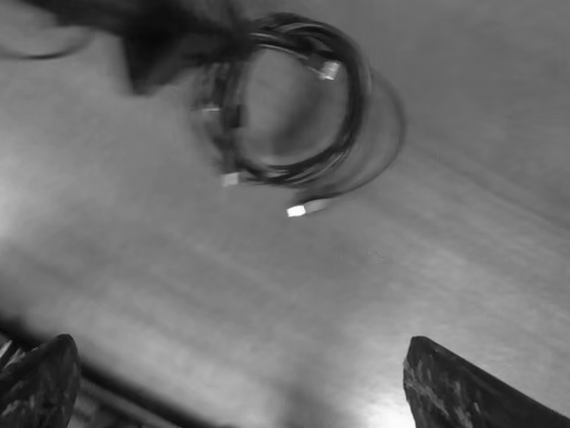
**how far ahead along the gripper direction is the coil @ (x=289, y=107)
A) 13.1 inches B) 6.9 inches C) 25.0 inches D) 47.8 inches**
A)

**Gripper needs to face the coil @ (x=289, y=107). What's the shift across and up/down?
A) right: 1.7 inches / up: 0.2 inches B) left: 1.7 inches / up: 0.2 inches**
A)

